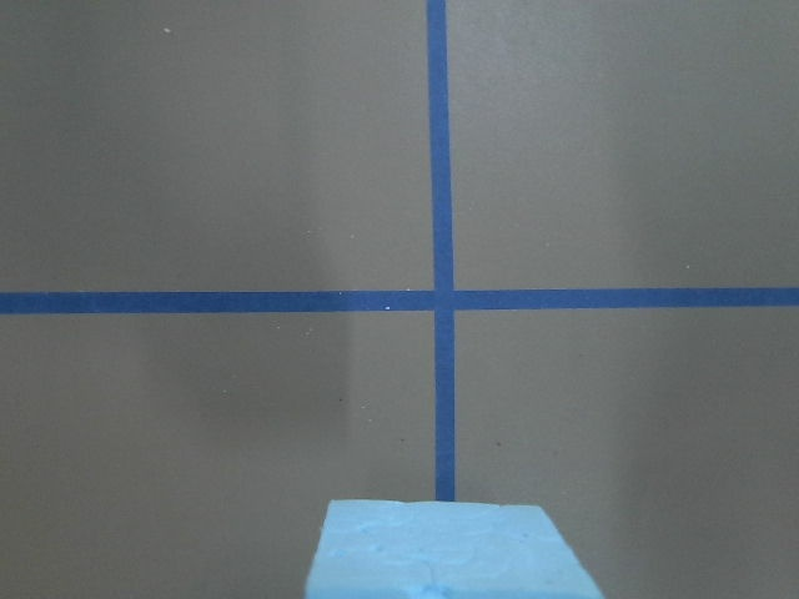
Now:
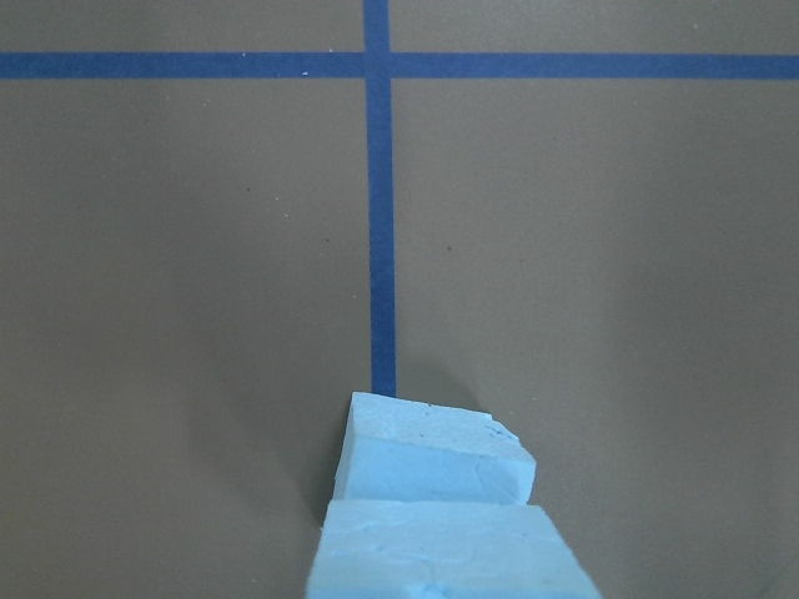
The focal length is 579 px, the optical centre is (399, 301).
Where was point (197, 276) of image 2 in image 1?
[297, 470]
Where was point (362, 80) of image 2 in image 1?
[432, 312]
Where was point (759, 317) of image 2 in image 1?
[742, 493]
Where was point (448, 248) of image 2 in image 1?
[498, 444]
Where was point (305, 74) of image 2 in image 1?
[387, 308]
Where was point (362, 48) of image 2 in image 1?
[432, 287]
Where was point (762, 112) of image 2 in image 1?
[739, 332]
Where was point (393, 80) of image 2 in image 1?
[456, 312]
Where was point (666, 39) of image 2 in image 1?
[665, 277]
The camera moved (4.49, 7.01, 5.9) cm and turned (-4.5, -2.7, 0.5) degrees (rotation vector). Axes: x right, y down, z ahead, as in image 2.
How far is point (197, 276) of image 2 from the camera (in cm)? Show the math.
Same point in image 1: (297, 470)
Lens distortion: small
Without the rotation = (297, 470) rotated by (4.5, 2.7, -0.5) degrees = (328, 421)
Parallax in y = 421 − 276 = 145 px
Pixels from centre = 421 − 301 = 120 px
Depth = (focal length × move down − pixels from centre × move ahead) ÷ parallax = (579 × 7.01 − 120 × 5.9) ÷ 145 = (4058.79 − 708) ÷ 145 = 3350.79 ÷ 145 = 23.1 cm
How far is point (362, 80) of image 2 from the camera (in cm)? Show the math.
Same point in image 1: (432, 312)
Lens distortion: small
Without the rotation = (432, 312) rotated by (4.5, 2.7, -0.5) degrees = (459, 266)
Parallax in y = 266 − 80 = 186 px
Pixels from centre = 266 − 301 = -35 px
Depth = (focal length × move down − pixels from centre × move ahead) ÷ parallax = (579 × 7.01 − (-35) × 5.9) ÷ 186 = (4058.79 − (-206.5)) ÷ 186 = 4265.29 ÷ 186 = 22.9 cm
